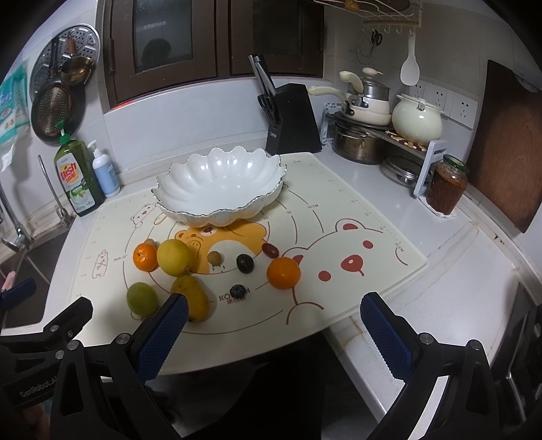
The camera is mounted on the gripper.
Prompt: The white scalloped bowl at [220, 184] — depth?
(a) 49.4 cm
(b) 71.5 cm
Response: a

Prompt: From the camera's point of view, is the bear-print mat at [355, 257] more than 58 cm away?
(a) Yes
(b) No
Response: b

Prompt: the camera and pixel [174, 134] less than 30 cm apart?
(a) No
(b) Yes
Response: a

Prompt: How far does the camera sit from pixel [386, 268]?
(a) 320.1 cm
(b) 67.8 cm
(c) 31.2 cm
(d) 147.3 cm
Response: c

Prompt: Compare pixel [294, 319] with pixel [147, 171]: which one is closer to the camera?
(a) pixel [294, 319]
(b) pixel [147, 171]
Response: a

Prompt: For this image, determine the depth of pixel [159, 121].
(a) 23.7 cm
(b) 48.7 cm
Response: b

Prompt: Report the depth value at pixel [147, 101].
(a) 159.0 cm
(b) 82.6 cm
(c) 22.3 cm
(d) 42.9 cm
Response: d

Prompt: How long would a straight line from pixel [147, 101] to the white scalloped bowl at [220, 184] be?
(a) 75.4 cm
(b) 16.6 cm
(c) 35.4 cm
Response: c

